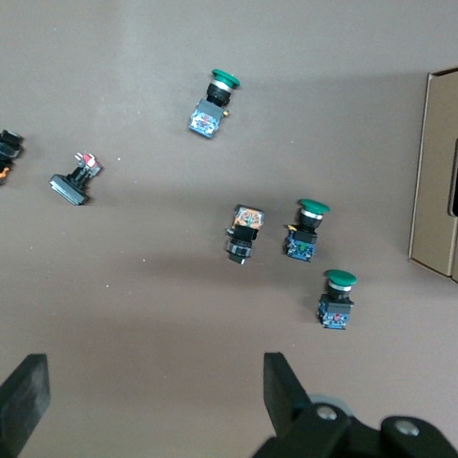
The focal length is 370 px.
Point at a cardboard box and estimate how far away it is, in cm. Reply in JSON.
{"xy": [447, 221], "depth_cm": 43.1}
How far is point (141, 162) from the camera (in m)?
0.497
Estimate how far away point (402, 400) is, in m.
0.566
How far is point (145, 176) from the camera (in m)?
0.501
